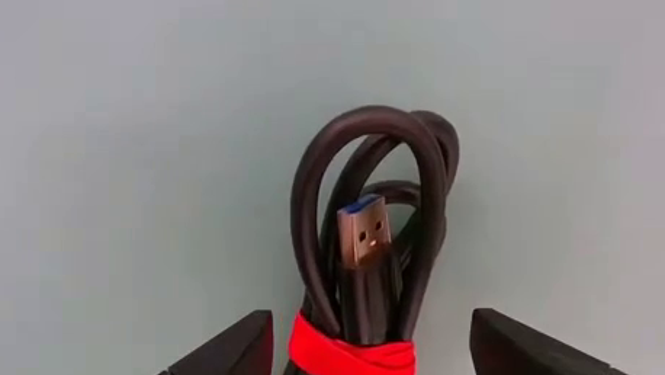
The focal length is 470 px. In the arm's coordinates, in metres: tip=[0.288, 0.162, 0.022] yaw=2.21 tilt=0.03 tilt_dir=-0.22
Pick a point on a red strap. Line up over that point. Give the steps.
Red strap: pixel (368, 372)
Where the gripper would land: (383, 337)
Offset right in the image ≈ -0.004 m
Offset up in the image ≈ -0.007 m
Image right, in the arm's axes = (cos(yaw), sin(yaw)) = (cos(2.21), sin(2.21)) = (-0.597, 0.803)
Image up, in the arm's axes = (-sin(yaw), cos(yaw)) = (-0.803, -0.597)
Move = offset right * image right + offset up * image up = -0.004 * (-0.597, 0.803) + (-0.007) * (-0.803, -0.597) = (0.008, 0.001) m
Target = tip + move = (0.288, 0.162) + (0.008, 0.001) = (0.296, 0.163) m
Length of the move = sqrt(0.008^2 + 0.001^2) = 0.008 m
Lined up before moving (within 0.02 m)? 0.008 < 0.02, so yes
